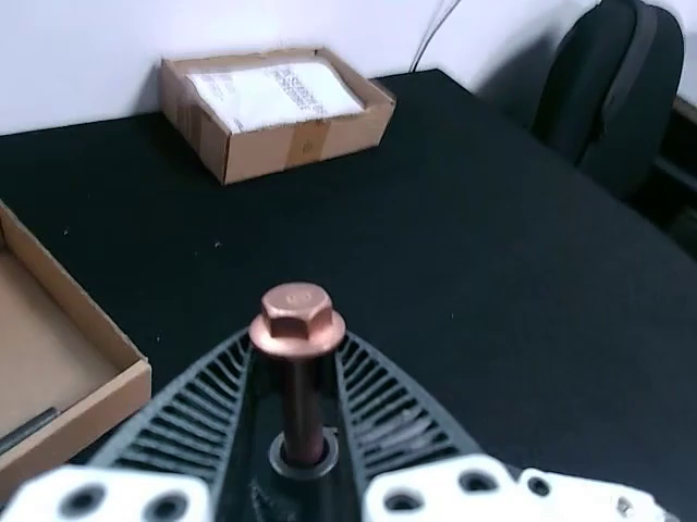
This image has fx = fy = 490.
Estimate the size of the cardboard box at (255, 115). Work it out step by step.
Real size ~ 20.0 cm
Edge pixels: (173, 123), (394, 103)
Apparent size = sqrt((394 - 173)**2 + (123 - 103)**2) = 222 px
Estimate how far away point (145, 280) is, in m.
0.316
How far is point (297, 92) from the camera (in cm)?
43.6
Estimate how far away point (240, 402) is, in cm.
9.4
